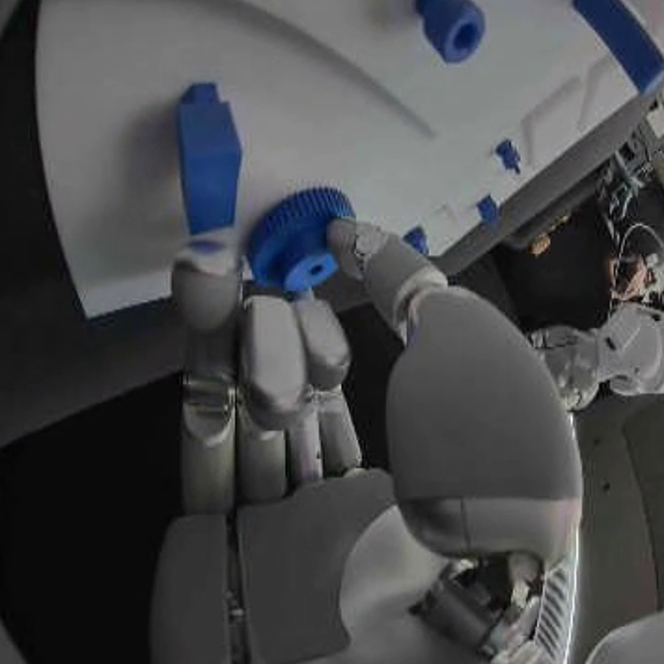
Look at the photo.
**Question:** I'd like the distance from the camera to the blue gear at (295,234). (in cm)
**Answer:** 11.0 centimetres

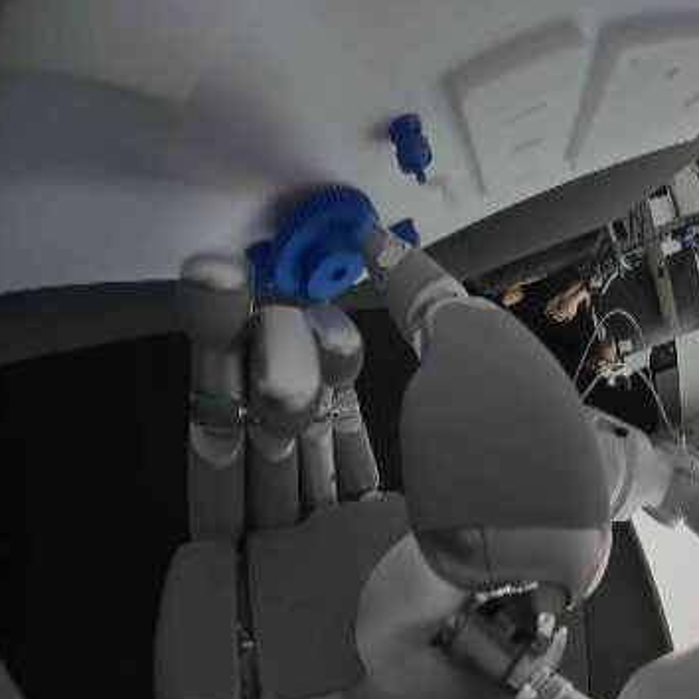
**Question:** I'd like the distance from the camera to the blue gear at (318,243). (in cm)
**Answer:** 12.3 centimetres

